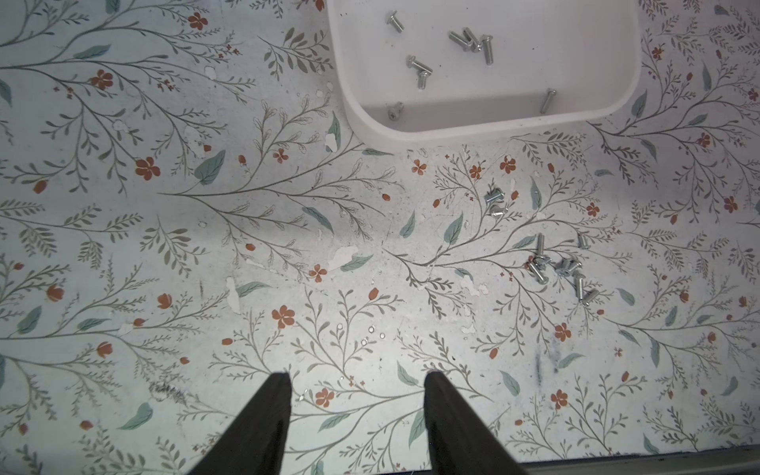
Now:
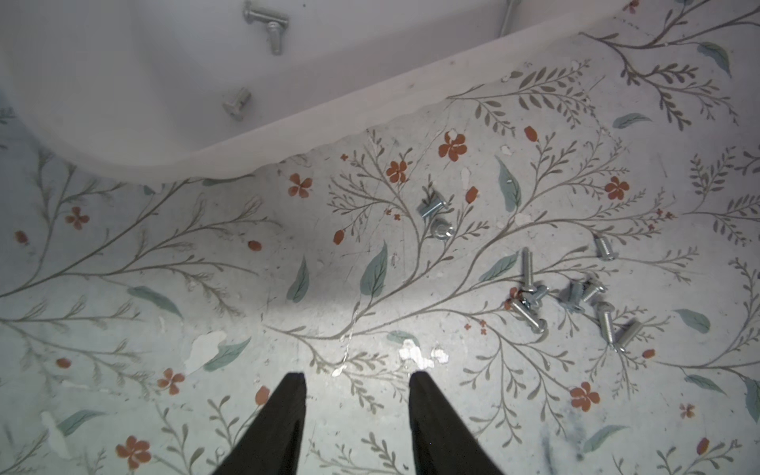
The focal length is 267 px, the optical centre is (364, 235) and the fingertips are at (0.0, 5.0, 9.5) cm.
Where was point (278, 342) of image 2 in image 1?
[389, 261]
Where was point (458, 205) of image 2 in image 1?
[507, 199]
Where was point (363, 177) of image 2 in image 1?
[456, 171]
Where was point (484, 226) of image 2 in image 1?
[519, 215]
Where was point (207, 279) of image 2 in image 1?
[353, 212]
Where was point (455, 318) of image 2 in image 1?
[495, 267]
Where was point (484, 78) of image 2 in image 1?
[532, 131]
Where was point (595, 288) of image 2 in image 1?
[576, 264]
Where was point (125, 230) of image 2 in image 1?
[309, 170]
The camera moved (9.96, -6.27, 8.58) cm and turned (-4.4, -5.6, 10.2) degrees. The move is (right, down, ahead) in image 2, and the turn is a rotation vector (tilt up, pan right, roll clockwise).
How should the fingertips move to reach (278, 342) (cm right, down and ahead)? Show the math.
Same point in image 1: (389, 261)
Lens distortion: small
Corrected for the turn = (389, 261) rotated by (4.4, 5.6, -10.2) degrees = (418, 234)
Shift in x = 418 - 278 = 140 px
Pixels from centre = 418 - 364 = 54 px
Depth = (focal length * move right - pixels from centre * move ahead) / shift = (267 * 9.96 - 54 * 8.58) / 140 = (2659.32 - 463.32) / 140 = 2196 / 140 = 15.7 cm
Right of the camera ≈ -5.0 cm
Down from the camera ≈ 5.9 cm
From the fingertips = (right, down, depth) - fingertips = (-5.0, 5.9, 15.7) - (0.0, 5.0, 9.5) = (-5.0, 0.9, 6.2) cm
If I closed now, would that point be between the fingertips? no
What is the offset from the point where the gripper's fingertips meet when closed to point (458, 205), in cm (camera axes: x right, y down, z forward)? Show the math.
Same point in image 1: (507, 199)
Lens distortion: small
Corrected for the turn = (507, 199) rotated by (4.4, 5.6, -10.2) degrees = (534, 146)
Shift in x = 534 - 458 = 76 px
Pixels from centre = 534 - 364 = 170 px
Depth = (focal length * move right - pixels from centre * move ahead) / shift = (267 * 9.96 - 170 * 8.58) / 76 = (2659.32 - 1458.6) / 76 = 1200.72 / 76 = 15.8 cm
Right of the camera = (x - centre x) * depth / focal length = (458 - 364) * 15.8 / 267 = 5.6 cm
Down from the camera = (y - centre y) * depth / focal length = (205 - 235) * 15.8 / 267 = -1.8 cm
From the fingertips = (right, down, depth) - fingertips = (5.6, -1.8, 15.8) - (0.0, 5.0, 9.5) = (5.6, -6.8, 6.3) cm
If I closed now, would that point be between the fingertips? no
